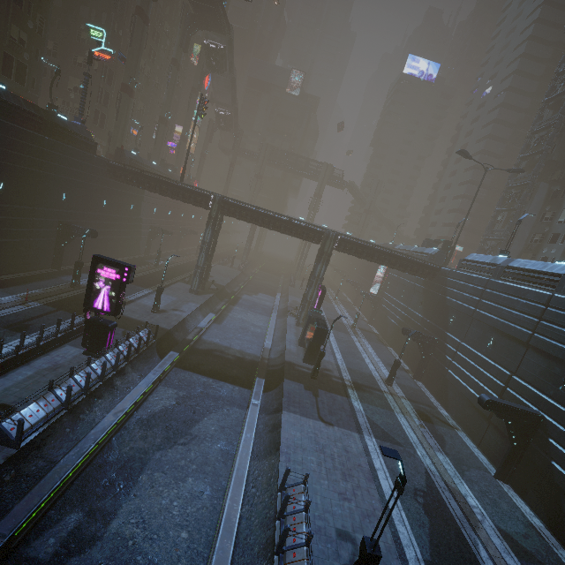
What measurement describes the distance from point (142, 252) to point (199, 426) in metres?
37.2

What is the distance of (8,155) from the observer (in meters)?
21.0

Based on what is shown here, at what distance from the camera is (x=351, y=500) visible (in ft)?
42.0

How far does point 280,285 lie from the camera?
57.6 meters

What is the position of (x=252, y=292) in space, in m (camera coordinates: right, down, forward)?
(-5.05, 1.73, 48.22)

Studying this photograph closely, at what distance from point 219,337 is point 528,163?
5006 cm

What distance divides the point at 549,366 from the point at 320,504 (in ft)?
53.2

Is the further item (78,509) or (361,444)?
(361,444)

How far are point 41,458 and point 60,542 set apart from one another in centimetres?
337

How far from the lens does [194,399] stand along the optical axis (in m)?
17.8

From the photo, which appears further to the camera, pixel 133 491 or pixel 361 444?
pixel 361 444

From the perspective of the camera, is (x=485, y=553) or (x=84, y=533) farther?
(x=485, y=553)

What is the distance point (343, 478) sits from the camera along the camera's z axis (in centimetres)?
1390

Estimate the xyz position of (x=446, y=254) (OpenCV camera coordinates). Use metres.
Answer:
(21.61, -3.67, 37.28)

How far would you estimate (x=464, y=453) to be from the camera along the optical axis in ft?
63.2

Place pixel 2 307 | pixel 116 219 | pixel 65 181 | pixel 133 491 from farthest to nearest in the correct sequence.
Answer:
pixel 116 219, pixel 65 181, pixel 2 307, pixel 133 491

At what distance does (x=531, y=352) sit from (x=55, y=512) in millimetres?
26265

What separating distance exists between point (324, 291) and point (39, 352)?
22.7 metres

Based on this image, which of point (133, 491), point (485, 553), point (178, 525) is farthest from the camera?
point (485, 553)

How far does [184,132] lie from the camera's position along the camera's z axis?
5625cm

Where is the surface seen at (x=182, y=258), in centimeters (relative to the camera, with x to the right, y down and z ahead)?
(-1853, -449, 5225)

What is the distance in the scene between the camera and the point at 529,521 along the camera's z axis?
1498 centimetres

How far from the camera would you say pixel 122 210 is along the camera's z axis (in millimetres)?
37031
